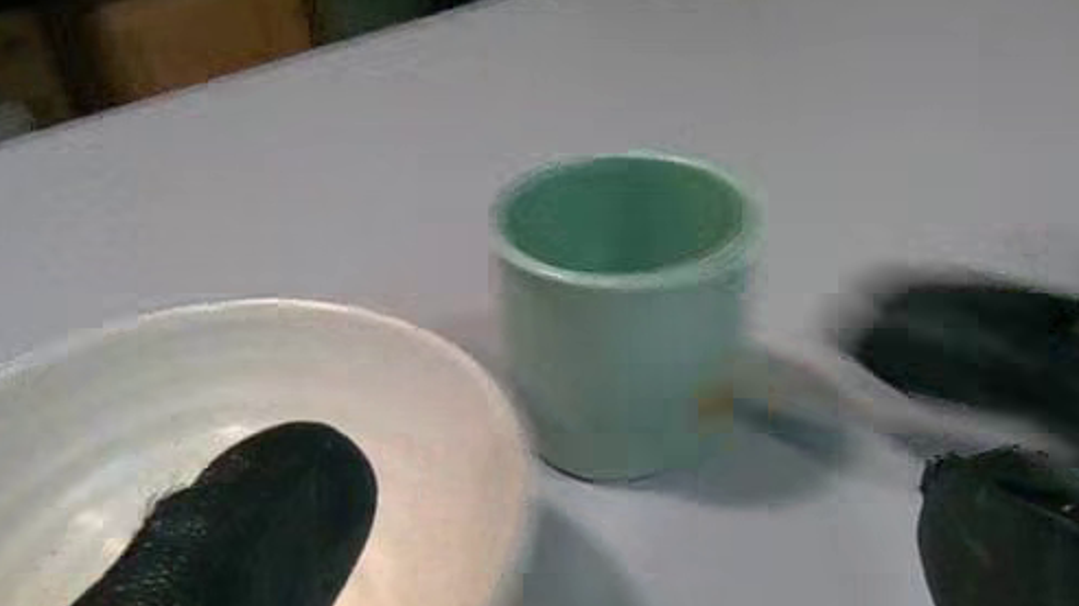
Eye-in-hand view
Give me the range from the camera to the white bowl. I need it in centimeters. A rough figure will do. Format: JSON
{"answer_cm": 23}
check: width of the green mug < 10 cm? Format: JSON
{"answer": true}
From the image, estimate how long the green mug really is. I need it in centimeters. A rough figure will do. Format: JSON
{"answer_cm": 10}
How far off is the green mug from whoever took this picture (centimeters)? A rough figure will do. Format: JSON
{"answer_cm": 30}
